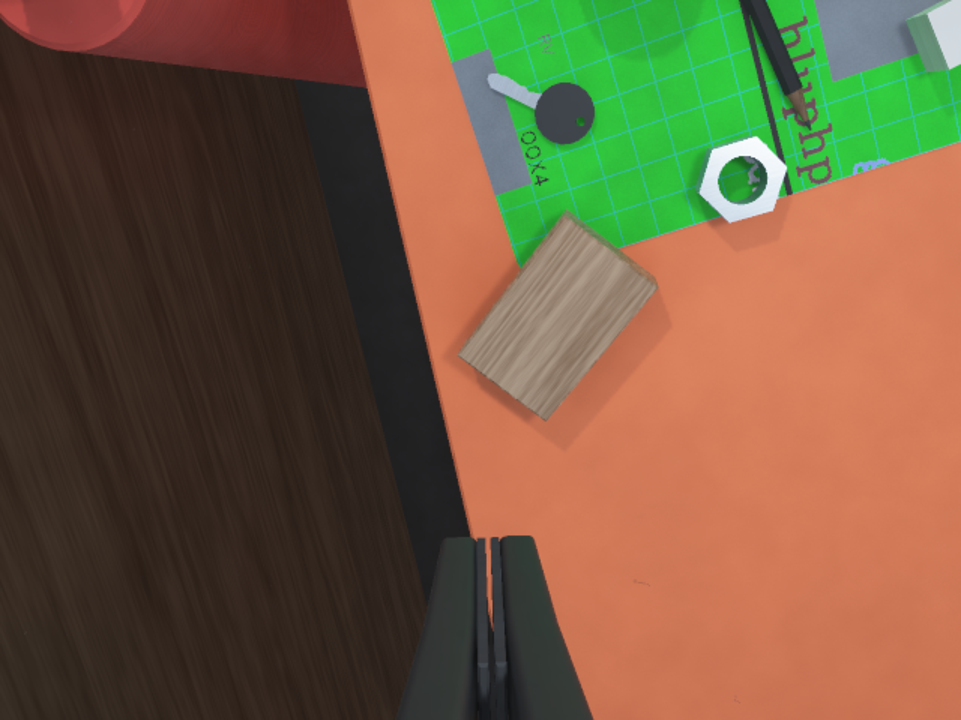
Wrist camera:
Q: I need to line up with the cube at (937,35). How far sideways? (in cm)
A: Close to 17.8 cm to the right.
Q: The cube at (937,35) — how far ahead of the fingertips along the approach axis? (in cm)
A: Looks like 20.7 cm.
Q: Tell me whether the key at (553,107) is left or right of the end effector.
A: I'm going with right.
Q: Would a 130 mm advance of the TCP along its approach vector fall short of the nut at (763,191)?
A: yep
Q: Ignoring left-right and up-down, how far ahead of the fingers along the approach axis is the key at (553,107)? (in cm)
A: That'd be 24.7 cm.
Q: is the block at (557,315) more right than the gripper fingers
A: yep
